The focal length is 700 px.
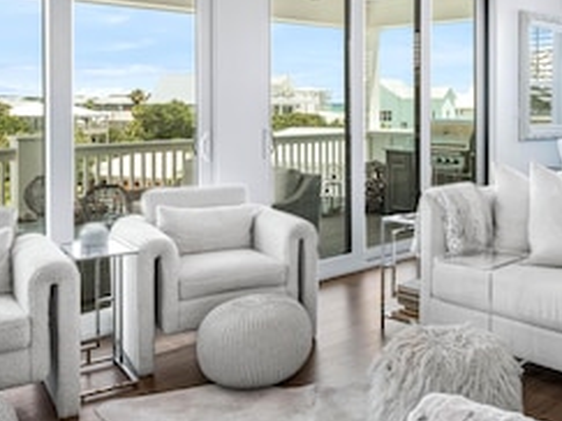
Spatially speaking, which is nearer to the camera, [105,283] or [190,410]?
[190,410]

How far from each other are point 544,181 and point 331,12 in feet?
7.46

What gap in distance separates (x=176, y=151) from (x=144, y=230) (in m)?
0.87

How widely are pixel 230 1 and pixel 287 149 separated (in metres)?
1.08

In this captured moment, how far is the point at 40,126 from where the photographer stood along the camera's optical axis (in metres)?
4.07

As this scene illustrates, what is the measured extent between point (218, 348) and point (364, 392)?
0.65m

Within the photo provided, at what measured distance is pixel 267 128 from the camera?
473cm

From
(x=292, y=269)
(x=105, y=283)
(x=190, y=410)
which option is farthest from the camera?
(x=105, y=283)

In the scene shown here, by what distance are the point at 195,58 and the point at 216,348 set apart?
6.45 feet

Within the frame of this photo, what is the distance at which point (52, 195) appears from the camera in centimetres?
411

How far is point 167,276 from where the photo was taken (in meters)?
3.55

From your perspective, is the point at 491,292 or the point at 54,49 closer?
the point at 491,292

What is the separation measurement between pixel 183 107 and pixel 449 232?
1858 mm

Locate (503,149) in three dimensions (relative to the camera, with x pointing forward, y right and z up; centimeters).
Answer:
(608, 200, 54)

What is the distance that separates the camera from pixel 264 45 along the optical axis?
4.62 metres

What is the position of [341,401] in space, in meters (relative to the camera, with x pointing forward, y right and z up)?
(3.04, 0.27, -0.78)

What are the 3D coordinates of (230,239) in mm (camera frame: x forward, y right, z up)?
(4075, -245, -143)

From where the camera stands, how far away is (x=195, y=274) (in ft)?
11.9

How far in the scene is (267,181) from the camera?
4771mm

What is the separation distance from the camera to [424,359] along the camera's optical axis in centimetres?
238

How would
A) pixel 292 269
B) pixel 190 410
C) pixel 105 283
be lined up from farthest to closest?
pixel 105 283
pixel 292 269
pixel 190 410

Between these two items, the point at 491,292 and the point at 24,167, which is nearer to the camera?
the point at 491,292

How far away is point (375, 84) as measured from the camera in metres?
5.30
